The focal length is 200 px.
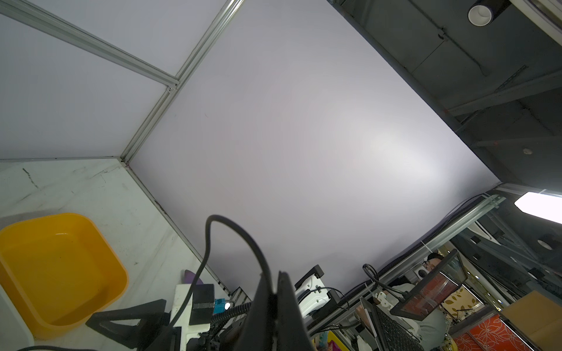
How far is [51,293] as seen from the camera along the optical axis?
426 millimetres

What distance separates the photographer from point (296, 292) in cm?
50.7

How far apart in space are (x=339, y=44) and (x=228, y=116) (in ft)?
1.486

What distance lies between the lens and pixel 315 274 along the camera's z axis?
1.664 ft

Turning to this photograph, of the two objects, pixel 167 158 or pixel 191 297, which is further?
pixel 167 158

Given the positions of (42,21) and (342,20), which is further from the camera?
(342,20)

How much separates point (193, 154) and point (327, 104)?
21.75 inches

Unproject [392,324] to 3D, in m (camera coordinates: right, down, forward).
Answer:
(0.390, 0.475, 0.661)

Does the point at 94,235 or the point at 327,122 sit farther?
the point at 327,122

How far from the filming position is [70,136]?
0.635 metres

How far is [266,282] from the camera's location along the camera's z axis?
0.293 ft

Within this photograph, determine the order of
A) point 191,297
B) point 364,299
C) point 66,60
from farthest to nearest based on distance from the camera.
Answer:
point 364,299 → point 66,60 → point 191,297

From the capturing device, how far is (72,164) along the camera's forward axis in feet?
2.150

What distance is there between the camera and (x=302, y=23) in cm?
67.1

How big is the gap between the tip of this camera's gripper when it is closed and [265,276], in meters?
0.006

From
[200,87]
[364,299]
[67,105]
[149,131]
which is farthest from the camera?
[149,131]

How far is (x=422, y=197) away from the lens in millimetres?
648

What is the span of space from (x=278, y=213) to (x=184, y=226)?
42.5 centimetres

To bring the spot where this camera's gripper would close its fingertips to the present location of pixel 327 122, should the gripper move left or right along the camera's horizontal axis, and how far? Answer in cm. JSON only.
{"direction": "right", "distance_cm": 17.9}

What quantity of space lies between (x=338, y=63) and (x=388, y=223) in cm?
53.3

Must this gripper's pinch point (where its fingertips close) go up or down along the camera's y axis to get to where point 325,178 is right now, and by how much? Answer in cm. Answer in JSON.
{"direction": "up", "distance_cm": 3.3}

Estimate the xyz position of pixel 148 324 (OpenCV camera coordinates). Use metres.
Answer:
(-0.170, 0.190, 0.264)

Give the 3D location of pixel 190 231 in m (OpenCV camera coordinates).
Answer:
(-0.370, 0.239, 0.857)

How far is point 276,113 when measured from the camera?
723mm

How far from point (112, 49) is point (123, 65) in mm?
56

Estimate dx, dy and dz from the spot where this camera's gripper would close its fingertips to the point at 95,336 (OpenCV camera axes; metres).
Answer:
(-0.395, 0.285, 0.338)

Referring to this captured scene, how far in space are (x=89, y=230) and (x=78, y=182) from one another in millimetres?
217
